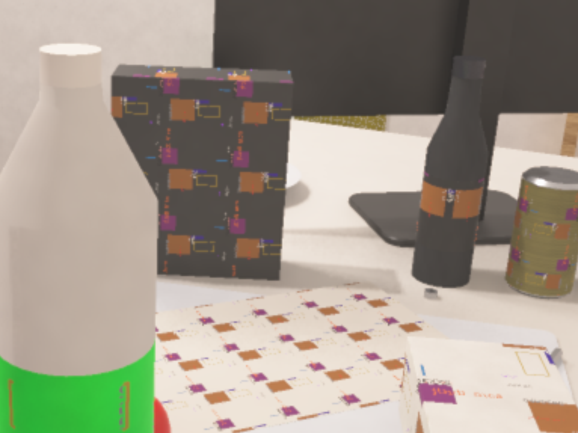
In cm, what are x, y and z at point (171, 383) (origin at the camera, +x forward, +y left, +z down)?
(75.5, 9.6, 13.6)

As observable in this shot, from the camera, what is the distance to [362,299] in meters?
0.938

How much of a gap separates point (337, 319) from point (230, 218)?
0.497 feet

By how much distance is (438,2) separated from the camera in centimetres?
107.9

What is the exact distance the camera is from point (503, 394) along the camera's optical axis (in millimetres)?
654

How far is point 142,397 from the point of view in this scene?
49.3 centimetres

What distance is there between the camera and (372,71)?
3.567 ft

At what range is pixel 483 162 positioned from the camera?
37.54 inches

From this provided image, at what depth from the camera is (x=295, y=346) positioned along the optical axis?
0.834m

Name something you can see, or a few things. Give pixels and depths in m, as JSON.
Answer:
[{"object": "can", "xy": [548, 231], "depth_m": 0.953}, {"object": "box", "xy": [210, 163], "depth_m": 0.927}]

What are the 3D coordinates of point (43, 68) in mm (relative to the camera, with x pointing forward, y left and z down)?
(441, 118, -71)

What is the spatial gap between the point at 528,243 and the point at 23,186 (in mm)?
641

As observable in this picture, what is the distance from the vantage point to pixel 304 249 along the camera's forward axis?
1.060 meters
